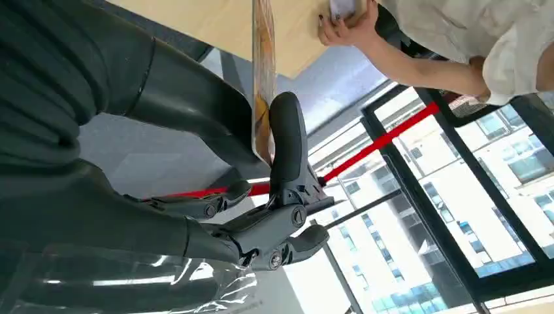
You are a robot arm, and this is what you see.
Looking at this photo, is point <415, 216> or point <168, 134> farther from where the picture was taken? Point <415, 216>.
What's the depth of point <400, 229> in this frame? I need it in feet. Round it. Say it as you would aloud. Eleven feet.
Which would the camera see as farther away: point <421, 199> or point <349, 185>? Point <349, 185>.
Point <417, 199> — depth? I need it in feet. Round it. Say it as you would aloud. Ten feet.
